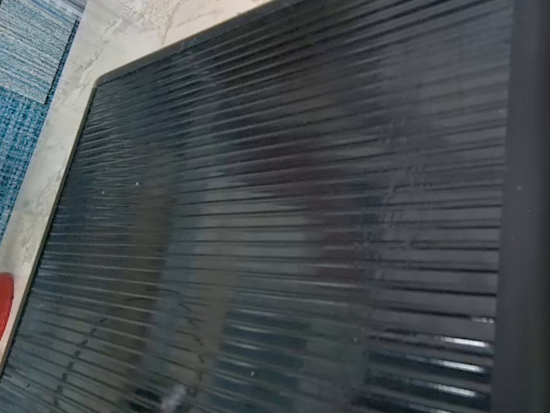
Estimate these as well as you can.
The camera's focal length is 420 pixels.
Ranking point (292,335) and point (97,87) by distance from the camera, which comes out farther? -> point (97,87)
From the camera's point of view, which is nearer: point (113,252) or the ribbed lid at (323,217)? -> the ribbed lid at (323,217)
Along the viewing direction, how far away is point (460,7)? -> 0.129 m
What's the camera's distance to point (545,317)? -> 0.085 m
Tell me the distance between point (113,252) and the ribbed lid at (323,217). -> 0.134 m
Need depth of point (541,345) from the camera. -> 0.084 m
What distance is there between point (292,335) and point (97,87)? -> 0.248 m
